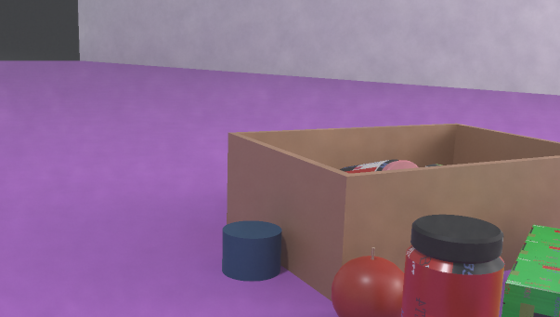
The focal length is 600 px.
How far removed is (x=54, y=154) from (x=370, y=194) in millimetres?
834

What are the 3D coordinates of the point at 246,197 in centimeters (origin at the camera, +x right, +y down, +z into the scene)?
(-3.9, 4.6, 69.8)

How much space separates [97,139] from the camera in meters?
1.363

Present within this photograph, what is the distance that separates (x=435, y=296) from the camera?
1.142 feet

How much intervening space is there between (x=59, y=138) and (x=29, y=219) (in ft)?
2.086

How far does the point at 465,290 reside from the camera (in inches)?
13.45

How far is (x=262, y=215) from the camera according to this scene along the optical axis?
2.175ft

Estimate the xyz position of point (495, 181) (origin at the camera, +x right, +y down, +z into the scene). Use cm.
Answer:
(21.9, 2.4, 59.8)

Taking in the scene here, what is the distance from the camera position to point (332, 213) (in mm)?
534

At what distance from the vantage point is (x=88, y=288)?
558mm

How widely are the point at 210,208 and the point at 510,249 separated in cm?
40.2

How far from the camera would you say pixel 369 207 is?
1.731ft

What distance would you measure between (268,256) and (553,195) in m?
0.322

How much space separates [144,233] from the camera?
719mm

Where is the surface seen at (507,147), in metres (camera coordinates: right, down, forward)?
(0.315, -0.015, 0.815)

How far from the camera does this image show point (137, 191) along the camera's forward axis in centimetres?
91.5
